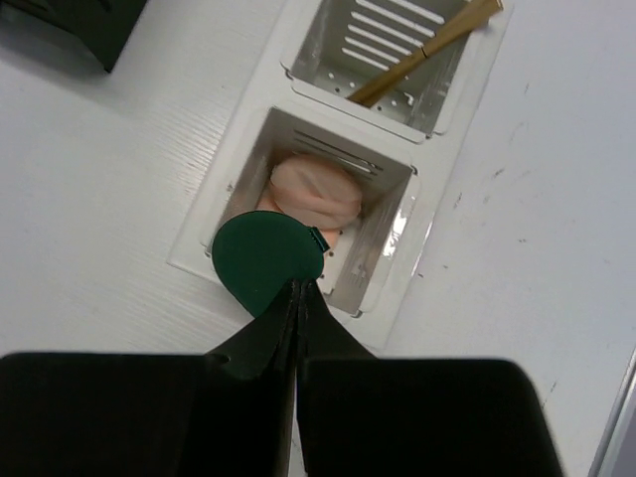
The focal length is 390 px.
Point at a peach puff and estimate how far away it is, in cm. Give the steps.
Location: (314, 189)
Edge pixels: (274, 169), (358, 214)
Size in the image = √((358 - 274)² + (214 - 169)²) = 95 px
True size ≈ 6.0 cm
Depth = focal length · true size / size in the image = 390 · 6.0 / 95 = 24.6 cm
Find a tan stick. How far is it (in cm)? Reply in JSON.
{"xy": [421, 52], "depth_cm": 20.5}
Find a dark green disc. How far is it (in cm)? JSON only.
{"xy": [266, 261], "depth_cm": 14.9}
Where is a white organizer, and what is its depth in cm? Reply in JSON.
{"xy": [227, 182], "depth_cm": 17.6}
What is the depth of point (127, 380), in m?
0.03
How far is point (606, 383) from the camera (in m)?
0.32
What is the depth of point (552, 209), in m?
0.33
